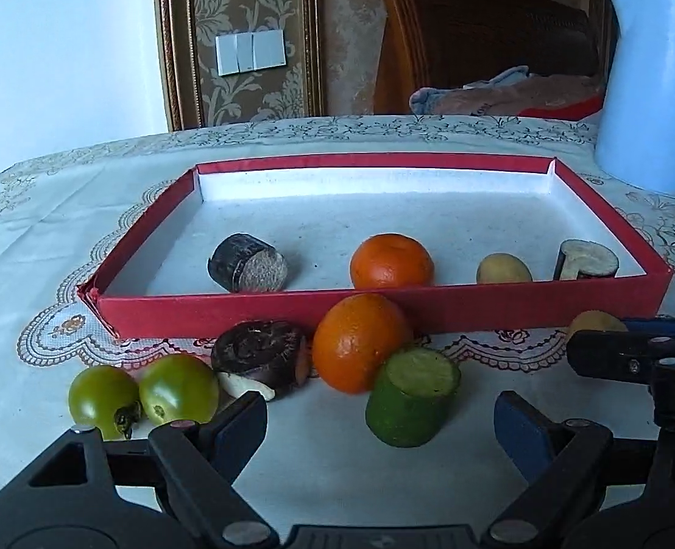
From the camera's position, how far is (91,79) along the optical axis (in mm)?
761

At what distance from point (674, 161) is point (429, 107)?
86.3cm

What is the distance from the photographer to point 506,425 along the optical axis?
0.12 meters

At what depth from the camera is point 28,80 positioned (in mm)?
680

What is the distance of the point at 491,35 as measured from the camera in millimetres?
1398

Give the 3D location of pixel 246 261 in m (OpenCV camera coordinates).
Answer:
(-0.048, -0.007, 0.236)

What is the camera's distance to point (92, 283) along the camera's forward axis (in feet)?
0.74

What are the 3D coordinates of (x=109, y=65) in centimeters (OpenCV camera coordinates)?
(-46.7, -42.0, 76.9)

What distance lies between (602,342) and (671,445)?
0.272ft

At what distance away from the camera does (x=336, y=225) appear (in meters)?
0.33

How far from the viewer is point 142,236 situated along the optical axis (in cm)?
28.8

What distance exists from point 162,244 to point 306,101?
0.88 metres

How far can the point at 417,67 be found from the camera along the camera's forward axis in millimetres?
1162

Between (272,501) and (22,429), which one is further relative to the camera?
(22,429)

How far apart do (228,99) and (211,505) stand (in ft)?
3.26

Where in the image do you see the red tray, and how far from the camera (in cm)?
[498,308], 21.2 cm

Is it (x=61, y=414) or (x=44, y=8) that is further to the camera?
(x=44, y=8)

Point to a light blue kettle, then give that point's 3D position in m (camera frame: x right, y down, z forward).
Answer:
(672, 97), at (0.338, -0.188, 0.350)

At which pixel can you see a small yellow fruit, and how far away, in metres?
(502,269), 0.228 metres

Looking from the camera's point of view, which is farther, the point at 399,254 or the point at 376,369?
the point at 399,254
